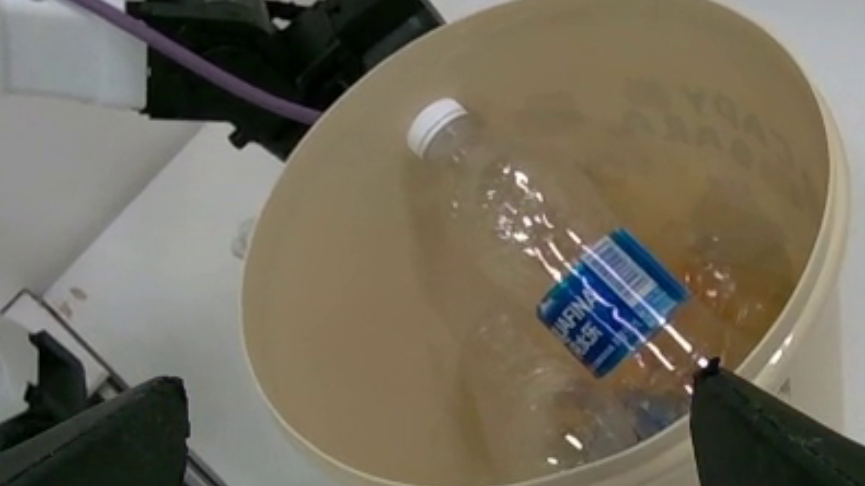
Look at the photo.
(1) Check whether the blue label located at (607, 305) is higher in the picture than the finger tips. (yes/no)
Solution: Yes
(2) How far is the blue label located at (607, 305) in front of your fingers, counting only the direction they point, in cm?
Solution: 14.1 cm
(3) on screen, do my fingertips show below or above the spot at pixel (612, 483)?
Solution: Above
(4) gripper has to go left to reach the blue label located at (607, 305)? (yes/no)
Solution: No
